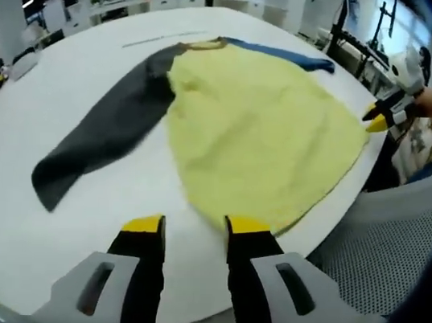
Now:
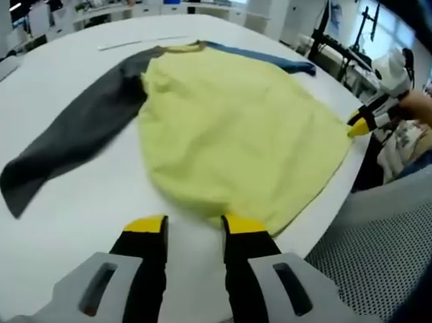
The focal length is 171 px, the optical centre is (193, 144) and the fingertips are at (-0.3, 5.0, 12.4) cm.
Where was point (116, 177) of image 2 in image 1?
[147, 173]
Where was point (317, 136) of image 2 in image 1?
[331, 136]
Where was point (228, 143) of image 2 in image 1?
[247, 142]
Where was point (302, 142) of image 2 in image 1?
[316, 142]
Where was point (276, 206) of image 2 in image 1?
[287, 205]
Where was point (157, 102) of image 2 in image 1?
[183, 101]
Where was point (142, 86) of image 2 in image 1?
[169, 85]
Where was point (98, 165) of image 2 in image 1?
[130, 162]
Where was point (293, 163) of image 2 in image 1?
[306, 162]
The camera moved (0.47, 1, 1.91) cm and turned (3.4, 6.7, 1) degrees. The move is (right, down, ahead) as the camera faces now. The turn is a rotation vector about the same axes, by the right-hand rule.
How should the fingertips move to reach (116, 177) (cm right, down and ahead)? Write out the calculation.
In image 1: (147, 173)
Lens distortion: small
Corrected for the turn = (147, 173) rotated by (-3.4, -6.7, -1) degrees = (125, 186)
Disparity in x = 125 - 116 = 9 px, too small to triangulate
Estimated depth ≈ 15.1 cm
Right of the camera ≈ -7.5 cm
Down from the camera ≈ 3.1 cm
From the fingertips = (right, down, depth) - fingertips = (-7.5, 3.1, 15.1) - (-0.3, 5.0, 12.4) = (-7.2, -1.9, 2.7) cm
If I closed now, would that point be between the fingertips? no
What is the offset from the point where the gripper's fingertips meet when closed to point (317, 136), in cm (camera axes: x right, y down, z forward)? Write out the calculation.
In image 1: (331, 136)
Lens distortion: too large to triangulate
Estimated depth ≈ 21.5 cm
Right of the camera ≈ 19.3 cm
Down from the camera ≈ -1.2 cm
From the fingertips = (right, down, depth) - fingertips = (19.3, -1.2, 21.5) - (-0.3, 5.0, 12.4) = (19.6, -6.2, 9.1) cm
If I closed now, would that point be between the fingertips? no
